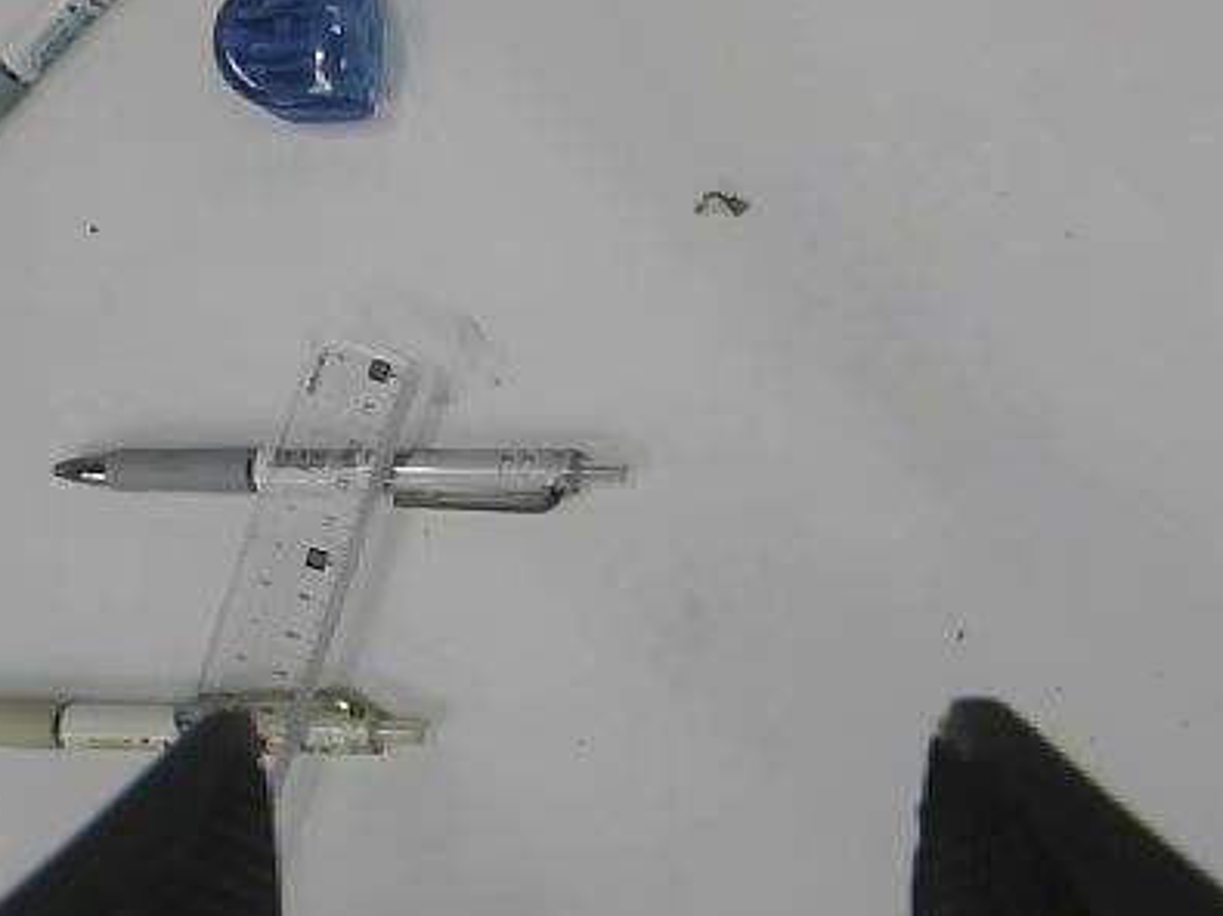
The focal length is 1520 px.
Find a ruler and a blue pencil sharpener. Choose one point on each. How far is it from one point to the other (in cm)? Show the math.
Ruler: at (351, 403), depth ≈ 38.3 cm
Blue pencil sharpener: at (295, 26), depth ≈ 38.0 cm
Offset in the image plane ≈ 9.5 cm
Depth offset = 38.3 - 38.0 = 0.3 cm
Straight-line distance = sqrt(offset in the image plane^2 + depth offset^2) = sqrt(9.5^2 + 0.3^2) = 9.5 cm
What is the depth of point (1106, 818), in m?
0.098
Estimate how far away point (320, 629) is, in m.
0.382
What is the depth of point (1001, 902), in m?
0.098
